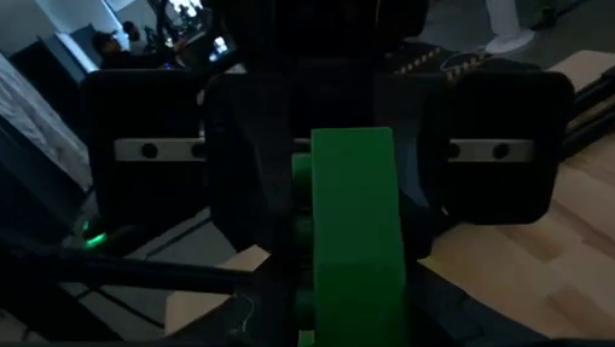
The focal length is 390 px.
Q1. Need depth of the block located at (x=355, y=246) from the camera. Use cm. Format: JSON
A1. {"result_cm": 8.3}

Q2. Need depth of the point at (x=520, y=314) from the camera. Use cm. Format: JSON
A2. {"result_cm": 33.4}

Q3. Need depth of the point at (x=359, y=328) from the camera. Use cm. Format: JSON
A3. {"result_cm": 7.7}

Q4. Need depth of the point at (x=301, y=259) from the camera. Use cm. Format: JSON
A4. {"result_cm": 9.2}

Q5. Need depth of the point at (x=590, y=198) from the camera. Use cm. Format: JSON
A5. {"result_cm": 39.8}

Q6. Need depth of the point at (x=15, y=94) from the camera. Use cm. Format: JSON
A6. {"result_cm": 341.3}

